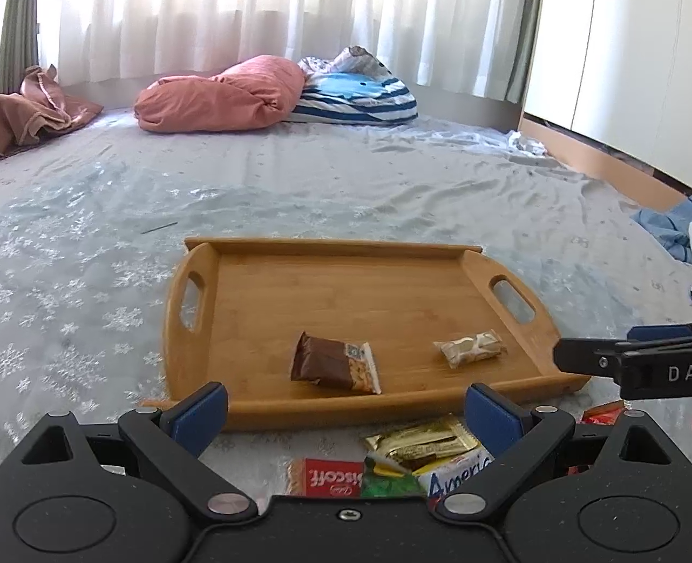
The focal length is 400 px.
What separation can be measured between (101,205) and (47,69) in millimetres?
1242

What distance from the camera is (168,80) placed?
3.438 feet

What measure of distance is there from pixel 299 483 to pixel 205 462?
0.066 meters

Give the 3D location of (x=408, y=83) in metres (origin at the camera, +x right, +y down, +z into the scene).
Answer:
(0.275, -0.882, 1.630)

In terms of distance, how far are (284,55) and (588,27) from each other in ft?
4.037

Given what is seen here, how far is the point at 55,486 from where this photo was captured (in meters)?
0.052

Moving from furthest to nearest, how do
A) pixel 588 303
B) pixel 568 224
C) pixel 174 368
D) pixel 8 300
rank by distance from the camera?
pixel 568 224
pixel 588 303
pixel 8 300
pixel 174 368

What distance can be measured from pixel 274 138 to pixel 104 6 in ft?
3.688

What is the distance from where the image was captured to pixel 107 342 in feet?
1.008

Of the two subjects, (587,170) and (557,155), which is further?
(557,155)

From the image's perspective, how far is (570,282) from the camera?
515 mm

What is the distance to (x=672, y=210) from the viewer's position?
85.8 cm

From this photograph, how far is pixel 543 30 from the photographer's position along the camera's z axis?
1.345m

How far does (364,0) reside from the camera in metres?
1.406

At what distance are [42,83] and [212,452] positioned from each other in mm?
1620

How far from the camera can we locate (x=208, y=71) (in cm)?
143.3

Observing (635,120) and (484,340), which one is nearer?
(484,340)

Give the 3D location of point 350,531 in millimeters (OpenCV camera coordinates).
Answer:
(1, 38, 54)

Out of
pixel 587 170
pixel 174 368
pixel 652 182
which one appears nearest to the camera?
pixel 174 368

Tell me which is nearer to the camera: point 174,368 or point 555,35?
point 174,368

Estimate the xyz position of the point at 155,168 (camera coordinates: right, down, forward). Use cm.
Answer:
(-39.0, -23.3, 73.9)

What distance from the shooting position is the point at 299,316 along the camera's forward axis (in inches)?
14.83

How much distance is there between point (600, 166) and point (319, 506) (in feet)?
4.977
